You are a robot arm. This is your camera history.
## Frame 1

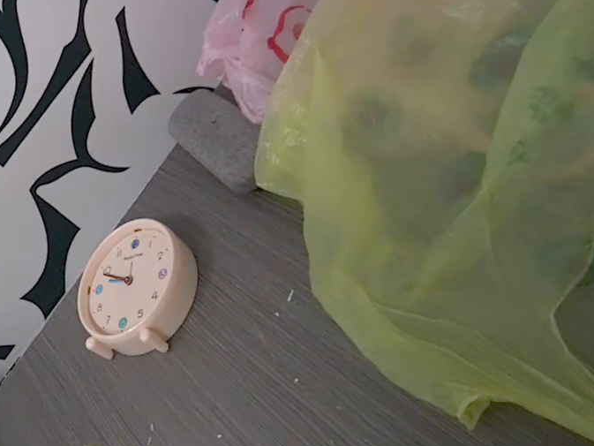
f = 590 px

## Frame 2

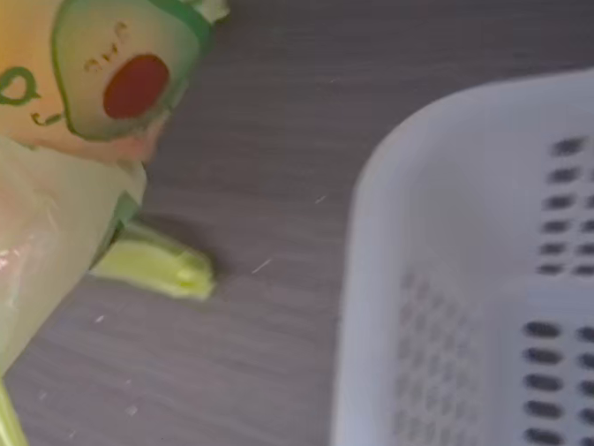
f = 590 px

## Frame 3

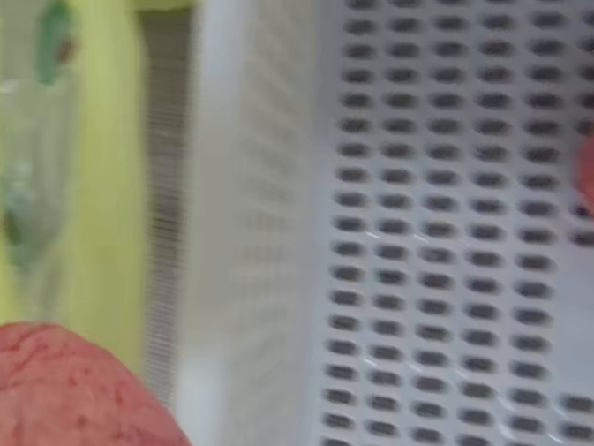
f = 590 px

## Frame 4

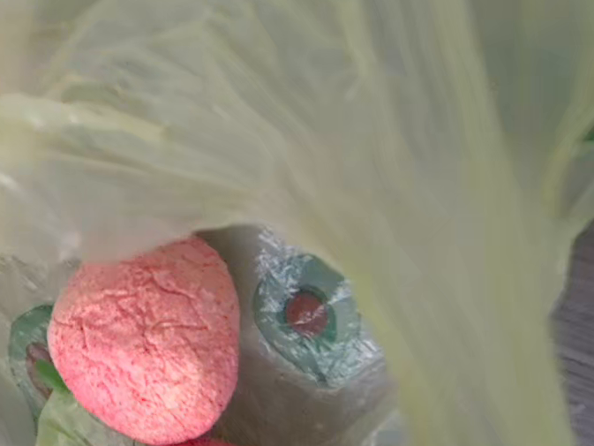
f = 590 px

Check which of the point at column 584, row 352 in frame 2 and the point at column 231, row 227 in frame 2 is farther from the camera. Between the point at column 584, row 352 in frame 2 and the point at column 231, row 227 in frame 2, the object deeper in the scene is the point at column 231, row 227 in frame 2.
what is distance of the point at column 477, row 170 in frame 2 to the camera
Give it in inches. Measured from the camera, the point at column 477, row 170 in frame 2 is 8.5 inches away.
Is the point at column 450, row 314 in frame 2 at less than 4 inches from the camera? no
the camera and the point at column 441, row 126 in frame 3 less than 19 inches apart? yes
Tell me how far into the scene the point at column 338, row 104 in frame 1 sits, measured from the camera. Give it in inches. Relative to the camera, the point at column 338, row 104 in frame 1 sits at a depth of 20.2 inches.
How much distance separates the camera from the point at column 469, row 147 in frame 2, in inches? From the lens, the point at column 469, row 147 in frame 2 is about 8.3 inches away.
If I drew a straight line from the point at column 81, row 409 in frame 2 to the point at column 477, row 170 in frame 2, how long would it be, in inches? The direct distance between the point at column 81, row 409 in frame 2 and the point at column 477, row 170 in frame 2 works out to 9.1 inches.
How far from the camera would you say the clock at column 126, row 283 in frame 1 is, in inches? The clock at column 126, row 283 in frame 1 sits 22.2 inches from the camera.
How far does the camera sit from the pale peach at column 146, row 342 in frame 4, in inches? In camera coordinates, the pale peach at column 146, row 342 in frame 4 has a depth of 6.6 inches.
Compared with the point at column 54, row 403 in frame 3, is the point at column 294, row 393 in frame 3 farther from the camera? yes
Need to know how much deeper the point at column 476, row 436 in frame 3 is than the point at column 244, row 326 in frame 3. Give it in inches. Behind the point at column 244, row 326 in frame 3, at a greater camera distance, sits the point at column 476, row 436 in frame 3, by 3.4 inches.
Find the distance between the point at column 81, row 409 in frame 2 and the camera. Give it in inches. From where the picture was taken, the point at column 81, row 409 in frame 2 is about 12.7 inches away.
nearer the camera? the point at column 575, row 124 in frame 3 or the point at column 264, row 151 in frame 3 Of the point at column 264, row 151 in frame 3 and the point at column 575, row 124 in frame 3, the one nearer the lens is the point at column 264, row 151 in frame 3.
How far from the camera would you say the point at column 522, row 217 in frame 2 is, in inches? From where the picture was taken, the point at column 522, row 217 in frame 2 is about 9.5 inches away.
